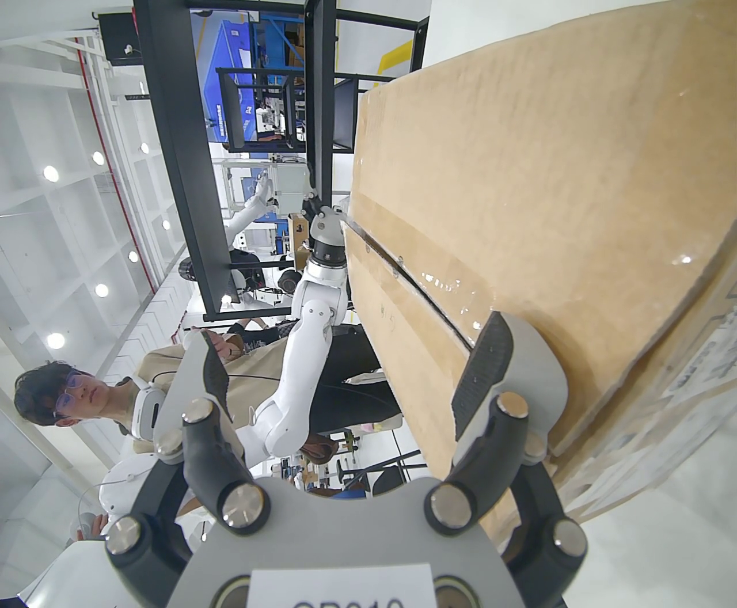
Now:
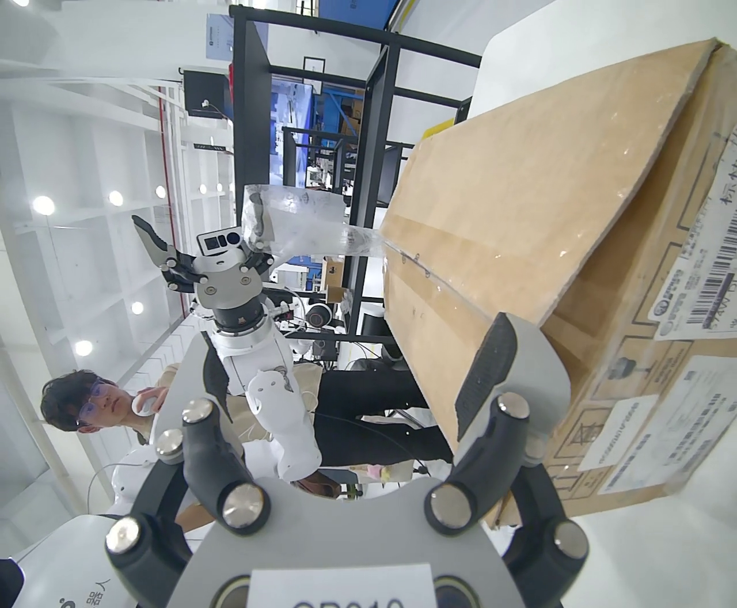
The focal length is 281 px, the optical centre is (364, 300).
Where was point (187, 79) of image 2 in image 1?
[103, 24]
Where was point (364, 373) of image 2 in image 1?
[346, 337]
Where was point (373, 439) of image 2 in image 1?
[360, 402]
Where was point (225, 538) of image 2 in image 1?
on the gripper
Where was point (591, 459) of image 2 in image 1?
[575, 502]
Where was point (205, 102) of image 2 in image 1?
[128, 48]
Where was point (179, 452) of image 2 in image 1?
on the gripper
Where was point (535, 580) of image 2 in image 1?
on the gripper
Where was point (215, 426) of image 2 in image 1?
on the gripper
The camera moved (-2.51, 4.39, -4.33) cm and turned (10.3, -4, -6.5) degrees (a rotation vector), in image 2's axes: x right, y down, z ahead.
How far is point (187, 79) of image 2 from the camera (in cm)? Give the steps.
Match in image 1: (103, 24)
Lens distortion: too large to triangulate
Depth by eye ≈ 284.6 cm
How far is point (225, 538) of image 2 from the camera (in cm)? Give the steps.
Match in image 1: it moves with the camera, so can't triangulate
Depth by eye ≈ 5.2 cm
